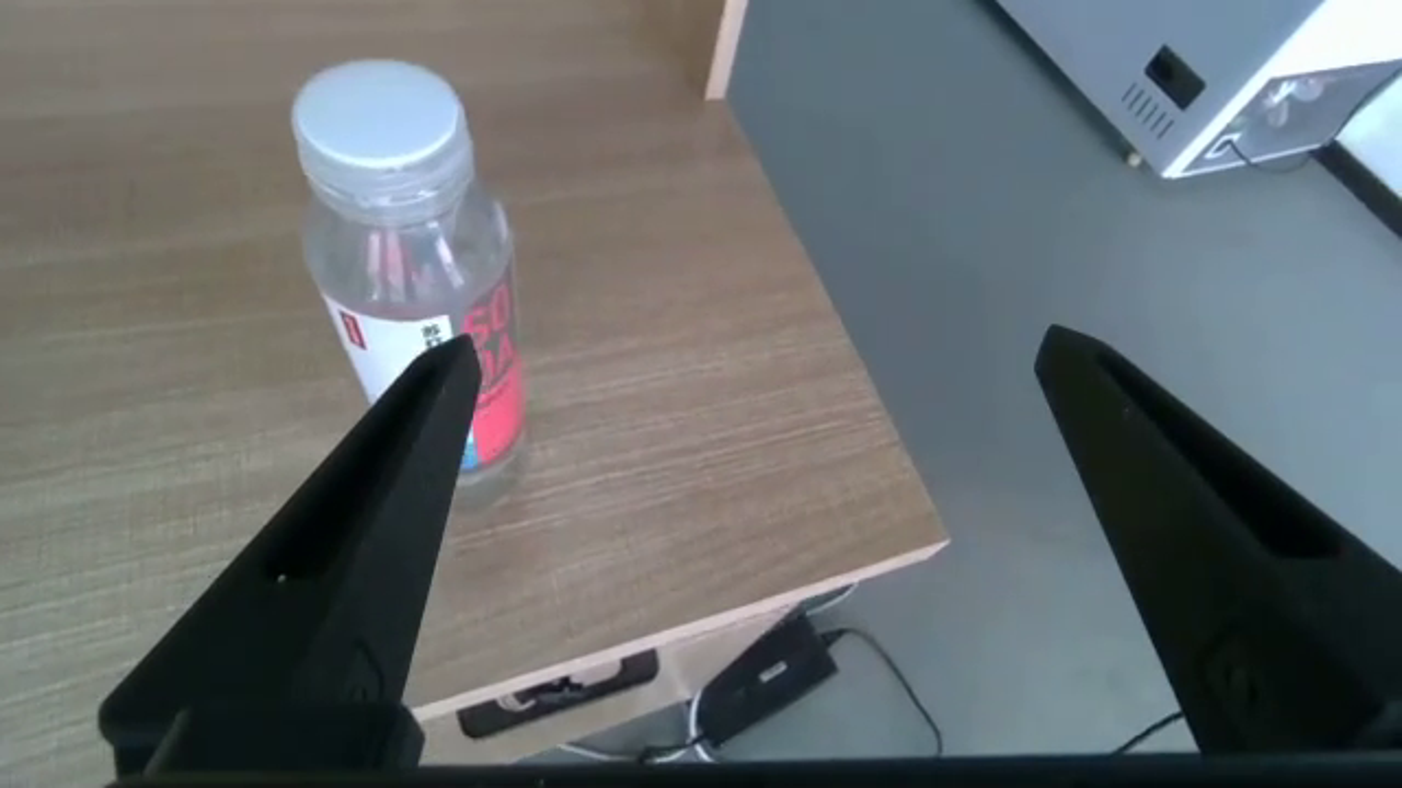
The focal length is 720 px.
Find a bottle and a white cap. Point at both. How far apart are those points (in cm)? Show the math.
Bottle: at (406, 237), depth ≈ 17.9 cm
White cap: at (377, 108), depth ≈ 16.8 cm
Offset across the image ≈ 2.8 cm
Depth offset = 17.9 − 16.8 = 1.1 cm
Distance = √(offset across the image² + depth offset²) = √(2.8² + 1.1²) = 3.0 cm
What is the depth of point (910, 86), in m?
1.840
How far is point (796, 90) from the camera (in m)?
1.737
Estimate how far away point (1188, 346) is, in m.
1.548
